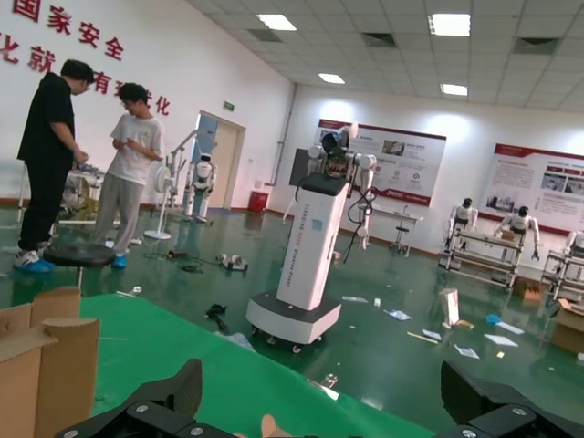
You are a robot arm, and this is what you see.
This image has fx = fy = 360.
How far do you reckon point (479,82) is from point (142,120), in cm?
578
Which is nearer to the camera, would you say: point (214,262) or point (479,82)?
point (214,262)
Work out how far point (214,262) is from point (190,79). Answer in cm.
377
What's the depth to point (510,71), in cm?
562
